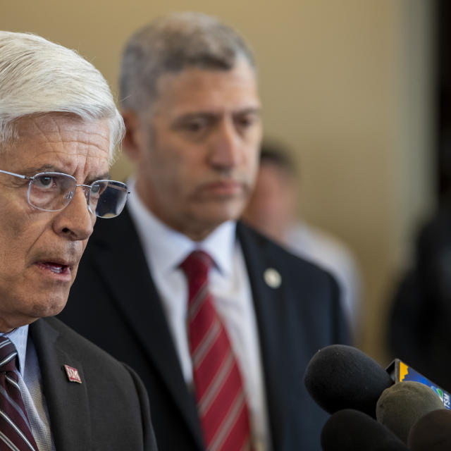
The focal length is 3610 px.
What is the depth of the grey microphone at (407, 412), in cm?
293.3
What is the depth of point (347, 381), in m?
2.986
